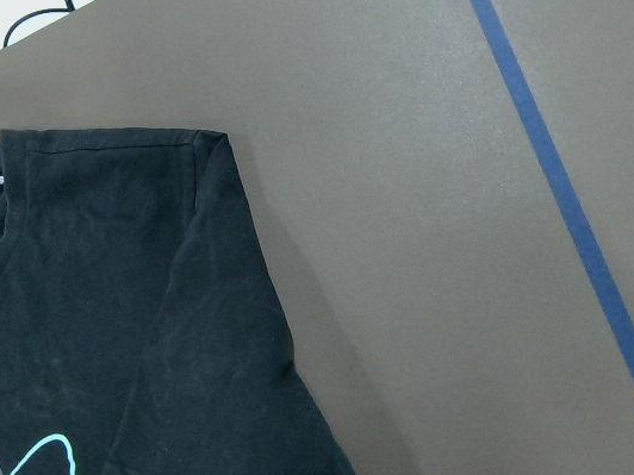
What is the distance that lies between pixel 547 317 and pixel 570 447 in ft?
0.203

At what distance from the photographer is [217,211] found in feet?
1.057

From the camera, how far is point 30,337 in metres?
0.348

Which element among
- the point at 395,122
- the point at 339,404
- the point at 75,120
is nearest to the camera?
the point at 339,404

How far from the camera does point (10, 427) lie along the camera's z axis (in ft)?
1.116

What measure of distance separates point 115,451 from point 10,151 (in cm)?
20.8

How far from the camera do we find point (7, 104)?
15.61 inches

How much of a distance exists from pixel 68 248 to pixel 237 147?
0.424 ft

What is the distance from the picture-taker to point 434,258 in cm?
29.6

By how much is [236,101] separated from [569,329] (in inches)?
9.08

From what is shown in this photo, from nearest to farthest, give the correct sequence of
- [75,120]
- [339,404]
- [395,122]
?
[339,404] < [395,122] < [75,120]

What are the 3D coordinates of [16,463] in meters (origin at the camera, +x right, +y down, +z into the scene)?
(-0.187, 0.141, 0.334)

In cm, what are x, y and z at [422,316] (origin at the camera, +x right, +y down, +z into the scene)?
(5.6, 4.2, 29.1)

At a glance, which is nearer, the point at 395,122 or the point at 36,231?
the point at 395,122

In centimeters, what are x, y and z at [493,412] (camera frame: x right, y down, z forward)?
(8.8, 8.7, 27.2)

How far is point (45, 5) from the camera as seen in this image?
1.798 feet

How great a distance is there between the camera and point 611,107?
0.288 m

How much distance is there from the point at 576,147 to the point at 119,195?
26.9 cm

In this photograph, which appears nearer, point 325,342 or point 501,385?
point 501,385

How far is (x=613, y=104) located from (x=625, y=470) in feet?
0.592

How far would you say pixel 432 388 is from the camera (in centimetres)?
28.2

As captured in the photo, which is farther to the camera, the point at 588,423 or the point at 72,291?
the point at 72,291

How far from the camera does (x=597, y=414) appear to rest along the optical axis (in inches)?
10.26
